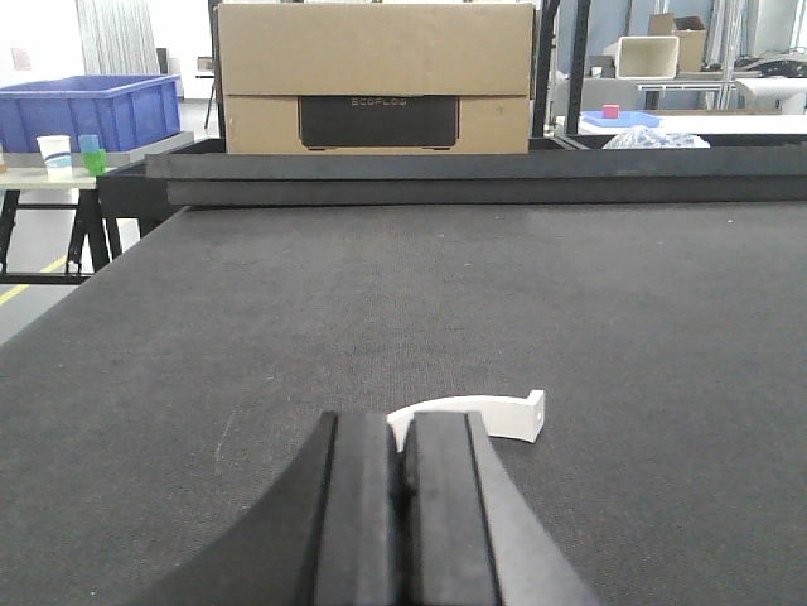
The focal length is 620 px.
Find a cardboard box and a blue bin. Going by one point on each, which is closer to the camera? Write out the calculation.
Cardboard box: pixel (323, 78), depth: about 91.0 cm
Blue bin: pixel (133, 110), depth: about 153.1 cm
Depths: 91.0 < 153.1
Closer: cardboard box
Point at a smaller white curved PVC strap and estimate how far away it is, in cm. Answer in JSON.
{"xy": [508, 417], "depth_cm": 38.2}
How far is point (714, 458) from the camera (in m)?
0.369
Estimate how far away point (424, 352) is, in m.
0.498
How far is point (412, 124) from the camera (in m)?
0.933
